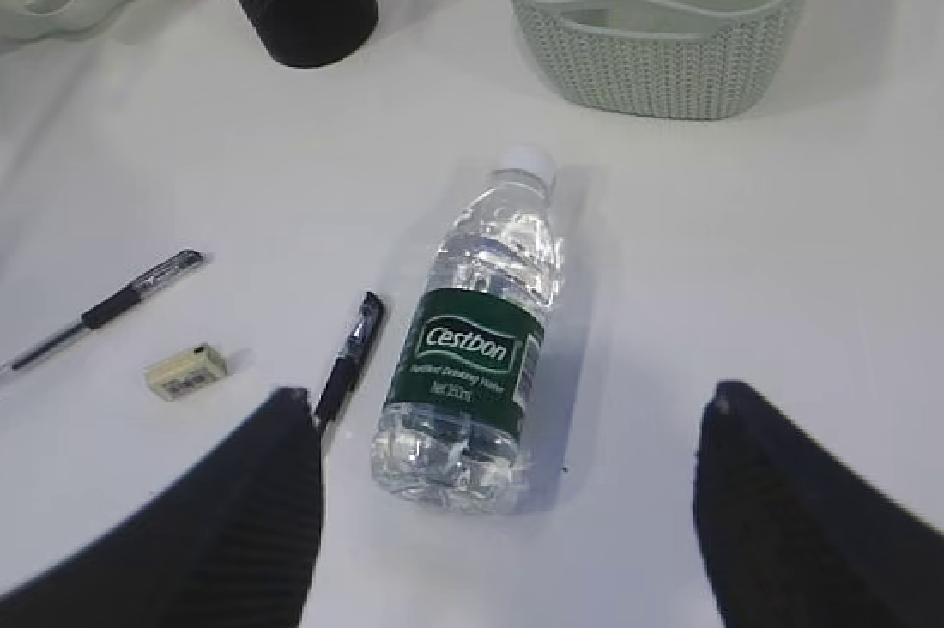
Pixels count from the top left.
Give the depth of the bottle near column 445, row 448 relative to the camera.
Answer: 0.336 m
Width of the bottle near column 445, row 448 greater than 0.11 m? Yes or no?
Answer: no
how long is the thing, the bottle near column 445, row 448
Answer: 0.166 m
